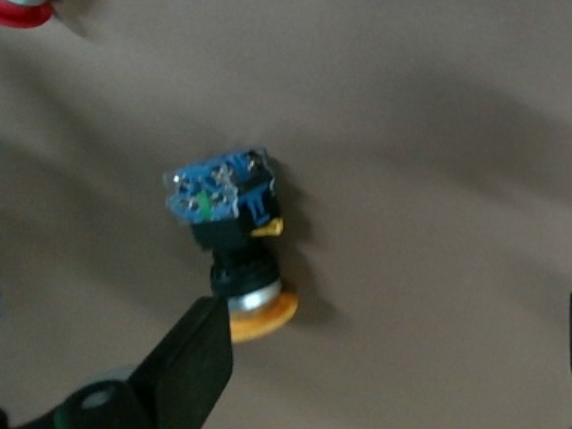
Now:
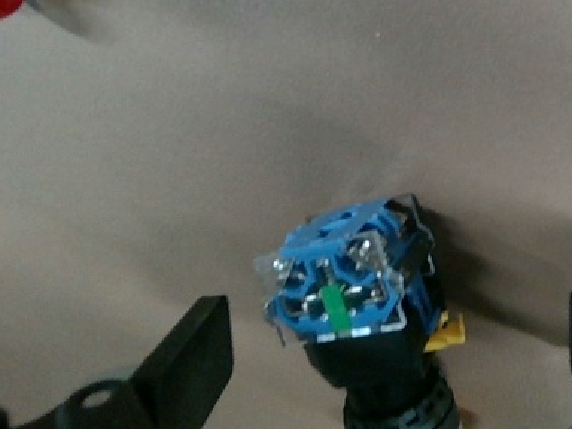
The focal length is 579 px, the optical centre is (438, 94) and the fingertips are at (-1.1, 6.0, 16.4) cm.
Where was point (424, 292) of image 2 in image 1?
[260, 203]
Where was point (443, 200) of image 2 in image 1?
[284, 153]
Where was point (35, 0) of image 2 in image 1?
[58, 14]
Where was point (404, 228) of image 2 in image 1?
[254, 166]
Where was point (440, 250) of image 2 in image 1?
[278, 183]
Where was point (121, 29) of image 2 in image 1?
[107, 35]
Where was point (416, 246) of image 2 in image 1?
[258, 177]
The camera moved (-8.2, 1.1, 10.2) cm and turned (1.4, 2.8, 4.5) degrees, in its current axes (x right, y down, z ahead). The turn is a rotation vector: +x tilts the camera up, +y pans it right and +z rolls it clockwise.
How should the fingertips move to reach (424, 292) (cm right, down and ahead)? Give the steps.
Same point in image 1: (260, 203)
Lens distortion: small
Corrected for the turn = (260, 203) rotated by (-1.4, -2.8, -4.5) degrees = (237, 235)
Disparity in x = 237 - 424 = -187 px
Pixels from centre = 237 - 438 = -201 px
Depth = (focal length × move right - pixels from centre × move ahead) / disparity = (579 × (-8.2) - (-201) × 10.2) / (-187) = (-4747.8 - (-2050.2)) / (-187) = -2697.6 / (-187) = 14.4 cm
Right of the camera = (x - centre x) × depth / focal length = (424 - 438) × 14.4 / 579 = -0.3 cm
Down from the camera = (y - centre y) × depth / focal length = (292 - 94) × 14.4 / 579 = 4.9 cm
From the fingertips = (right, down, depth) - fingertips = (-0.3, 4.9, 14.4) - (-1.1, 6.0, 16.4) = (0.8, -1.1, -2.0) cm
Is that point where the fingertips would close? maybe
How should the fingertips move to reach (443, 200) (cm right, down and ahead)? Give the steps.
Same point in image 1: (284, 153)
Lens distortion: small
Corrected for the turn = (284, 153) rotated by (-1.4, -2.8, -4.5) degrees = (259, 182)
Disparity in x = 259 - 443 = -184 px
Pixels from centre = 259 - 438 = -179 px
Depth = (focal length × move right - pixels from centre × move ahead) / disparity = (579 × (-8.2) - (-179) × 10.2) / (-184) = (-4747.8 - (-1825.8)) / (-184) = -2922 / (-184) = 15.9 cm
Right of the camera = (x - centre x) × depth / focal length = (443 - 438) × 15.9 / 579 = 0.1 cm
Down from the camera = (y - centre y) × depth / focal length = (200 - 94) × 15.9 / 579 = 2.9 cm
From the fingertips = (right, down, depth) - fingertips = (0.1, 2.9, 15.9) - (-1.1, 6.0, 16.4) = (1.2, -3.1, -0.5) cm
Is that point where the fingertips would close? no
